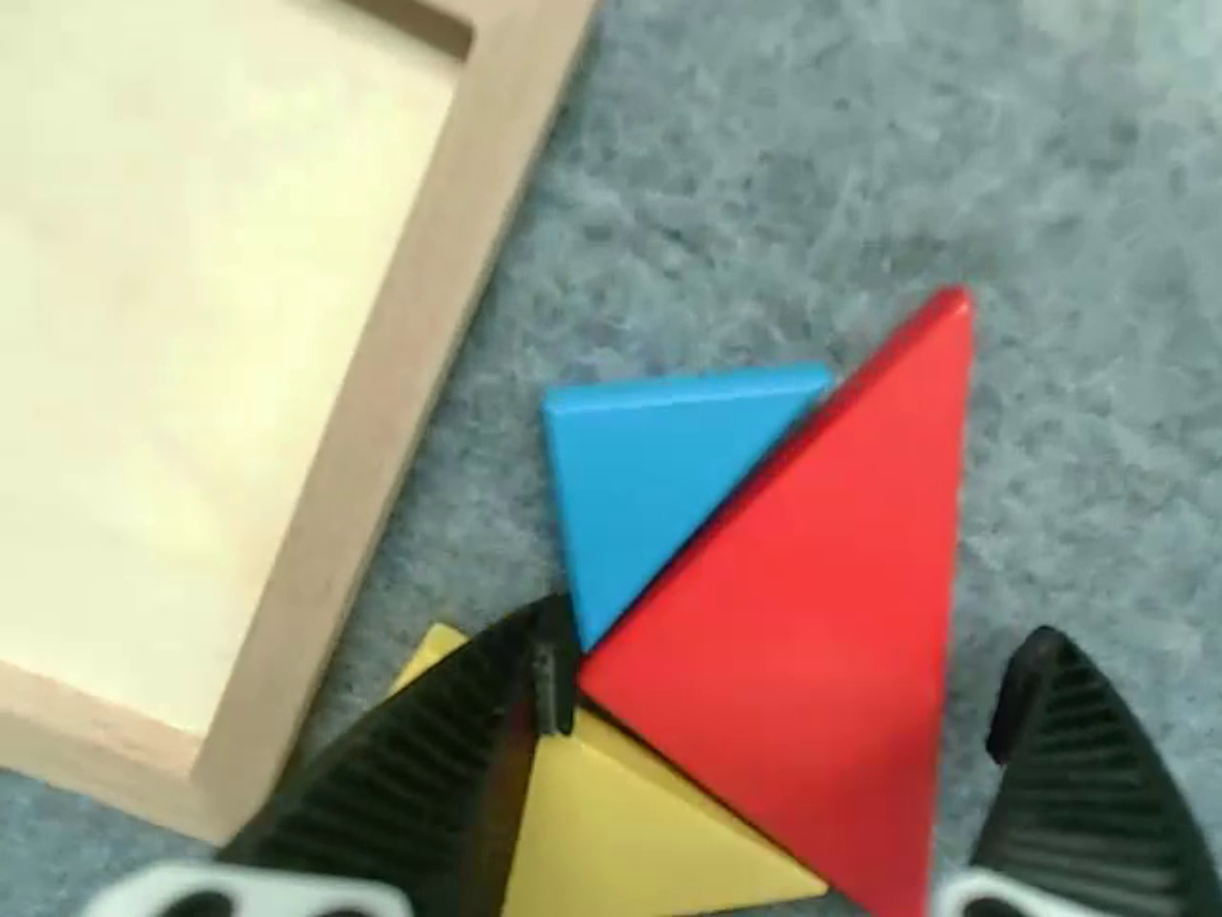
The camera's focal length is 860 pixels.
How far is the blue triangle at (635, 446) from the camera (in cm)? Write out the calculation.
Physical span ~ 2.3 cm
Edge pixels: (572, 389), (709, 513)
Apparent span = sqrt((709 - 572)**2 + (513 - 389)**2) = 185 px
Depth = focal length * physical span / apparent span = 860 * 2.3 / 185 = 10.7 cm
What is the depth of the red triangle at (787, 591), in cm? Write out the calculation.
Physical span ~ 3.7 cm
Edge pixels: (657, 581), (949, 605)
Apparent span = sqrt((949 - 657)**2 + (605 - 581)**2) = 293 px
Depth = focal length * physical span / apparent span = 860 * 3.7 / 293 = 10.9 cm
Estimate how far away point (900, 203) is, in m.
0.104
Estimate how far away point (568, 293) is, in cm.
10.7
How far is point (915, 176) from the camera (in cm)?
10.3
